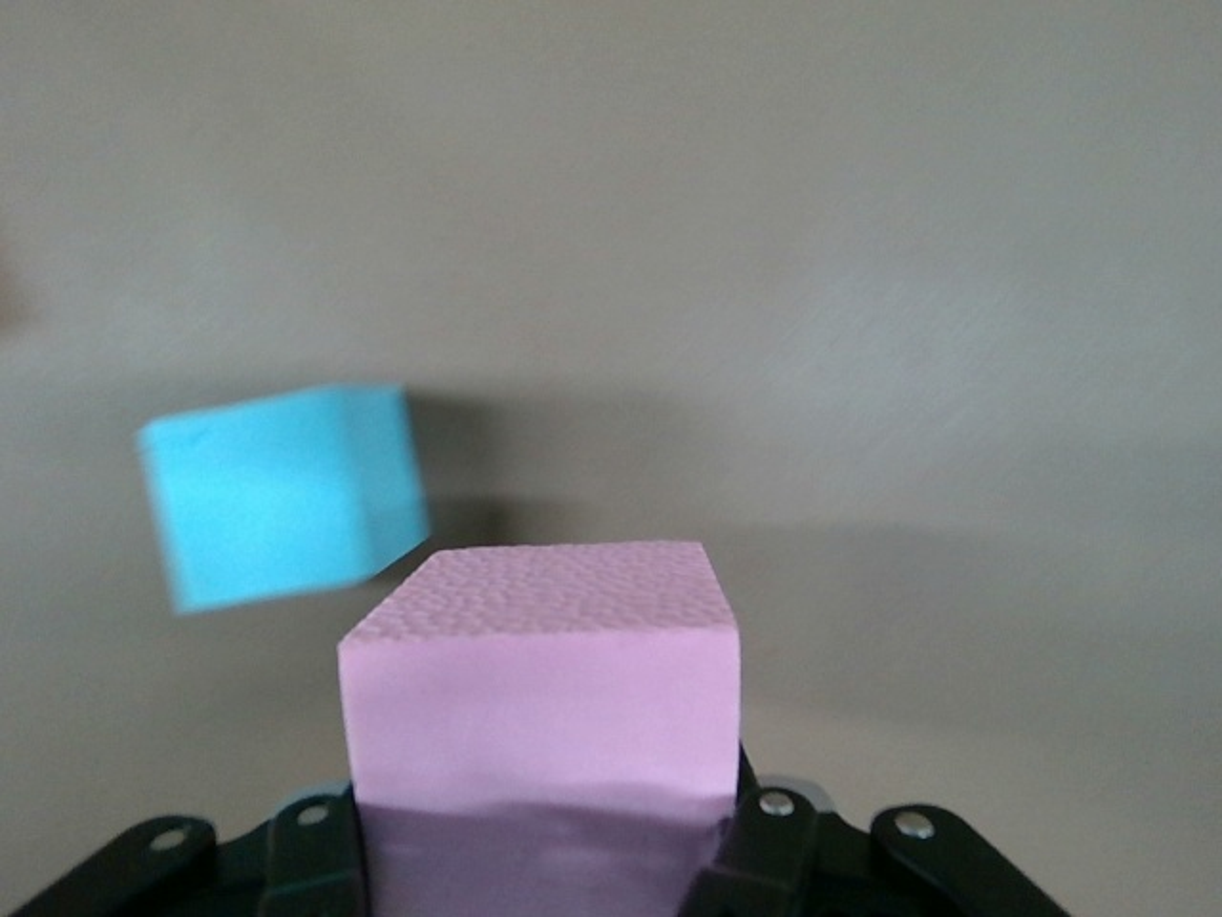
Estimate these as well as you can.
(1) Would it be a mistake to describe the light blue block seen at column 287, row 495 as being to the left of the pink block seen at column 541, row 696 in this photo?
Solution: no
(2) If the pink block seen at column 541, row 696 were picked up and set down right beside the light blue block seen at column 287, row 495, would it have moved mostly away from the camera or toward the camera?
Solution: away from the camera
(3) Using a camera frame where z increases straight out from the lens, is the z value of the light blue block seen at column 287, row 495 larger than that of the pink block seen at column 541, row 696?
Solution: yes
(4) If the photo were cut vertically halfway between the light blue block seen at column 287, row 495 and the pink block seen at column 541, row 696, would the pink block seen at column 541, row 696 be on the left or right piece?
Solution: right
